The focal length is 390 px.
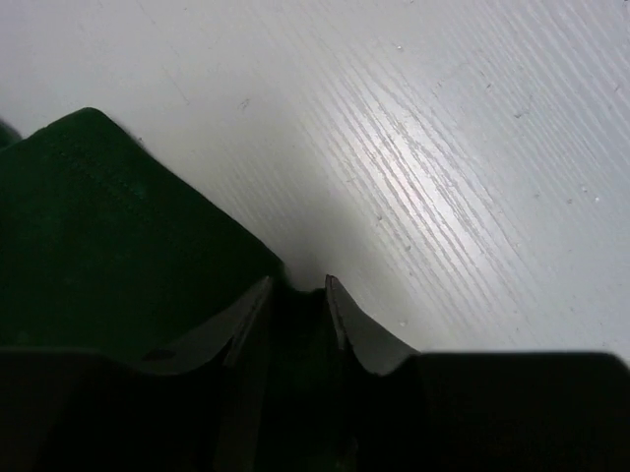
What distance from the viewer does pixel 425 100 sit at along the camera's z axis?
0.16 meters

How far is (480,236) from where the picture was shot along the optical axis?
16.4 centimetres

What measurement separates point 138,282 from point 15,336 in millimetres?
52

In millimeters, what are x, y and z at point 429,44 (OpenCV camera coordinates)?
(47, -81, 158)

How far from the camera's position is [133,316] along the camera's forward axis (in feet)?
0.51

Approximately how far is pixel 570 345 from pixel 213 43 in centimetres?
20.2

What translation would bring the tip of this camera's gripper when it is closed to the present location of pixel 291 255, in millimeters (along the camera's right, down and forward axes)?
(-4, -11, 22)

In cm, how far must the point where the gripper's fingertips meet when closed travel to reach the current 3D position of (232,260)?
3.1

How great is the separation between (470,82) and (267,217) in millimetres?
102

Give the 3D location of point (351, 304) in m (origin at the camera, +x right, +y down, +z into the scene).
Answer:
(0.011, 0.018, 0.112)

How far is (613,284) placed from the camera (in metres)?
0.16

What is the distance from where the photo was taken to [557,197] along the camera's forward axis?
16.0cm

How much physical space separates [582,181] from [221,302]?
6.17 inches

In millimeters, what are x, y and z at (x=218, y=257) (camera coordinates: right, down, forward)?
(-40, 6, 159)

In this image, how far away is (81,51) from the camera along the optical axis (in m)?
0.17

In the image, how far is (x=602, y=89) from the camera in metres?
0.15

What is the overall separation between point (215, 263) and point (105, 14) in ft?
0.39

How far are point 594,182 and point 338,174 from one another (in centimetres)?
10.6

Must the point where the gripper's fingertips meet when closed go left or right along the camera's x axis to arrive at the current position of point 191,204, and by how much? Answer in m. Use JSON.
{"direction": "left", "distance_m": 0.046}

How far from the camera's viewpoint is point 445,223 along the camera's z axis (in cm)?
16.5

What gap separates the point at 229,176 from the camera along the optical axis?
169 millimetres

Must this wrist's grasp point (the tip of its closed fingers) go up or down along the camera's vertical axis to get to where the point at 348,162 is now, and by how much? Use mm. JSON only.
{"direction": "up", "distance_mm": 50}
